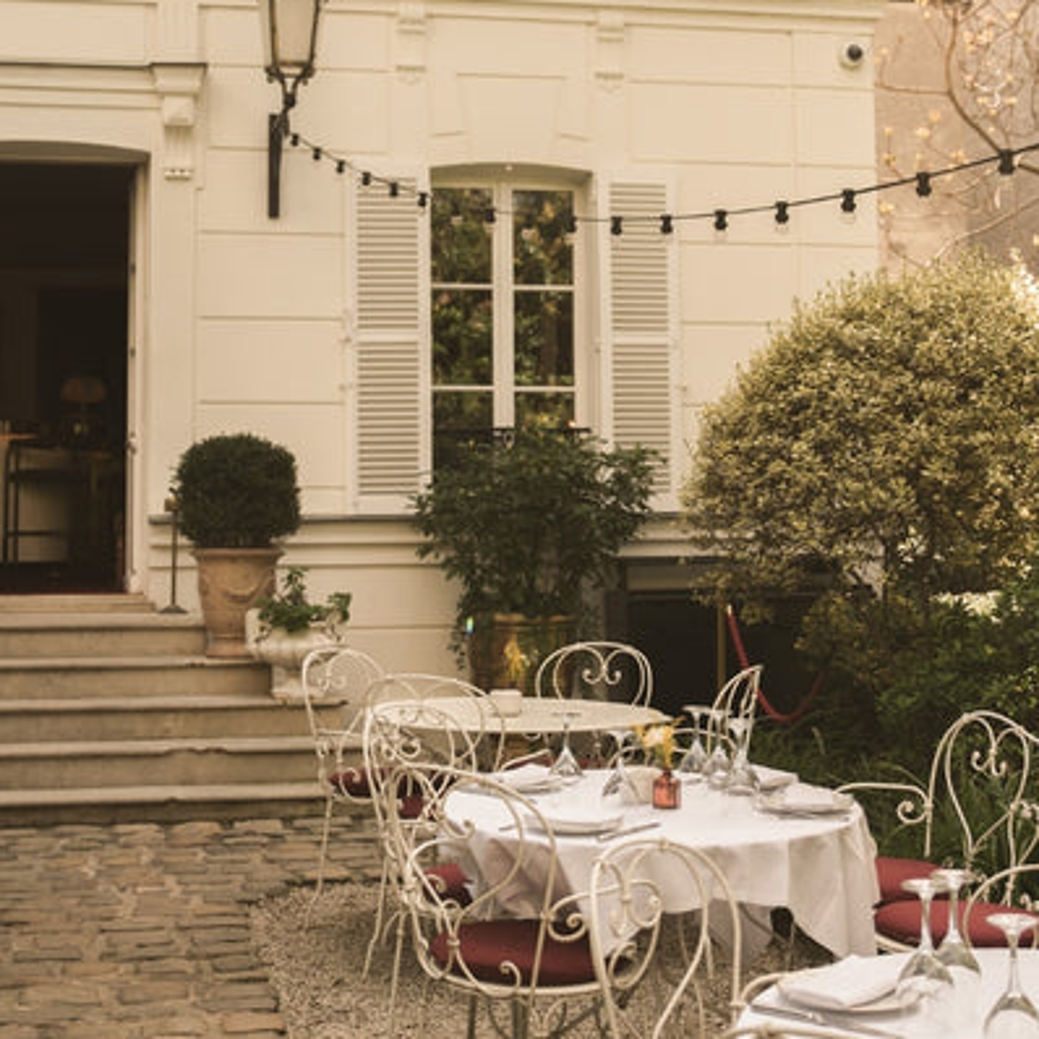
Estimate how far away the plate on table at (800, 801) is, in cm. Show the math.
Edge pixels: (758, 799), (855, 804)
True span ≈ 24.0 cm
Span in the image = √((855 − 758)² + (804 − 799)²) = 97 px
Focal length ≈ 1800 px
Distance from the camera = focal length × true span / span in the image = 1800 × 24.0 / 97 = 445.4 cm
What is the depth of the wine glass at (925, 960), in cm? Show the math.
Edge pixels: (907, 883), (928, 1002)
True span ≈ 18.9 cm
Span in the image = √((928 − 907)² + (1002 − 883)²) = 121 px
Distance from the camera = focal length × true span / span in the image = 1800 × 18.9 / 121 = 281.2 cm
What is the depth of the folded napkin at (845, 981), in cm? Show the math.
Edge pixels: (776, 986), (898, 986)
True span ≈ 19.3 cm
Span in the image = 898 − 776 = 122 px
Distance from the camera = focal length × true span / span in the image = 1800 × 19.3 / 122 = 284.8 cm
